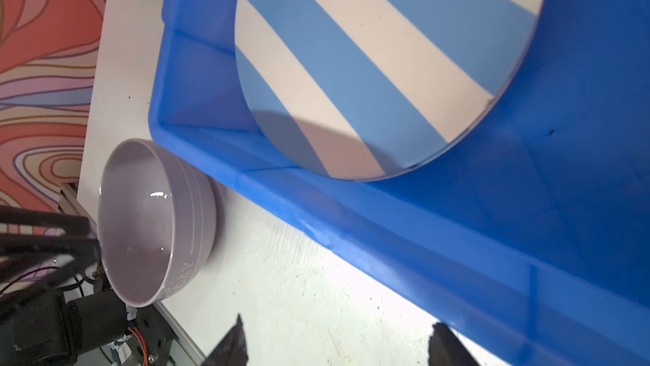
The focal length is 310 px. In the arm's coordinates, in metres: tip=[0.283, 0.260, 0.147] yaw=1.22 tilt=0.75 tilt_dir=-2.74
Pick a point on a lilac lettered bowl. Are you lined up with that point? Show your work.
Lilac lettered bowl: pixel (155, 193)
Where the gripper would land, going straight down: (441, 254)
Gap right in the picture ≈ -0.351 m
Gap up in the picture ≈ 0.033 m
Picture right, in the arm's axes = (cos(yaw), sin(yaw)) = (cos(1.22), sin(1.22)) = (0.344, 0.939)
Picture up, in the arm's axes = (-sin(yaw), cos(yaw)) = (-0.939, 0.344)
Move = gap right × picture right + gap up × picture up = -0.351 × (0.344, 0.939) + 0.033 × (-0.939, 0.344) = (-0.152, -0.318) m
Target = tip + move = (0.283, 0.260) + (-0.152, -0.318) = (0.131, -0.058) m
Distance to move = √((-0.152)² + (-0.318)²) = 0.352 m
Lined up (within 0.02 m)? 0.352 ≥ 0.02, so no
